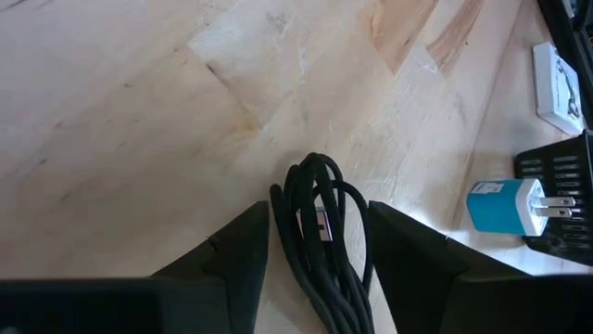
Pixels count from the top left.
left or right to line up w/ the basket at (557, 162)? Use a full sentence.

To grasp the basket at (557, 162), the jaws have to slide right.

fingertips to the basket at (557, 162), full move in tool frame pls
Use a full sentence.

It's 0.207 meters to the right, 0.030 meters down and 0.136 meters forward in the gripper's frame.

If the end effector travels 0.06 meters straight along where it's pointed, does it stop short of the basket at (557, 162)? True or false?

true

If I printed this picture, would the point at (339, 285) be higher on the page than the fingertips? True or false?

False.

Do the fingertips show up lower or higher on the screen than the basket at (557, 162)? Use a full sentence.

In the image, the fingertips appear lower than the basket at (557, 162).

